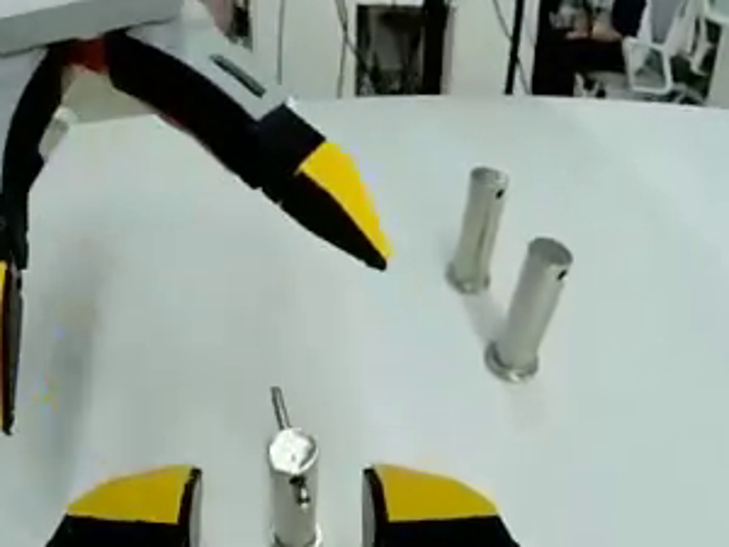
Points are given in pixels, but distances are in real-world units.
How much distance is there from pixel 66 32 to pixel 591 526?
0.264m

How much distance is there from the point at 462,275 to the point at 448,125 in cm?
23.5

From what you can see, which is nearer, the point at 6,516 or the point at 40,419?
the point at 6,516

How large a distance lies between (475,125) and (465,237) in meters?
0.243

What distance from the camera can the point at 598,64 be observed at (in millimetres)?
1962

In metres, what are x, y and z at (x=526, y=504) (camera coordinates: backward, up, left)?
(-0.179, -0.088, -0.065)

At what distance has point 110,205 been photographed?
32.4 centimetres

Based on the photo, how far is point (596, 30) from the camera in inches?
73.76

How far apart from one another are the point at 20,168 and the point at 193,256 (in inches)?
5.97

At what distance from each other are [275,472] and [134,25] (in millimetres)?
162

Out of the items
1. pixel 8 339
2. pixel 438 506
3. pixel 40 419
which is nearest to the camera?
pixel 438 506

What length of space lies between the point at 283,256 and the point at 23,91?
0.176 metres

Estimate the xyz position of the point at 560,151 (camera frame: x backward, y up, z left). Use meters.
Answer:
(-0.434, 0.104, -0.179)

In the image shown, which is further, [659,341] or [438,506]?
[659,341]

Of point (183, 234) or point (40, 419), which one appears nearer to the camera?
point (40, 419)

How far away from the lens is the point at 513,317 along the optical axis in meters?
0.215

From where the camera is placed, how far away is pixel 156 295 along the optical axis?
0.256 m

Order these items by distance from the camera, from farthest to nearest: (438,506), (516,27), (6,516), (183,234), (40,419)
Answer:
(516,27) → (183,234) → (40,419) → (6,516) → (438,506)

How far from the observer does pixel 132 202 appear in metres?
0.328

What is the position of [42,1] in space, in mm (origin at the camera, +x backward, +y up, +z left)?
(-122, 86, 97)

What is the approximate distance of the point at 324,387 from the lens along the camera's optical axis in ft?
0.719

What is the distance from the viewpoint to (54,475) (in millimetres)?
166

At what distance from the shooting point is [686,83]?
2.665 m
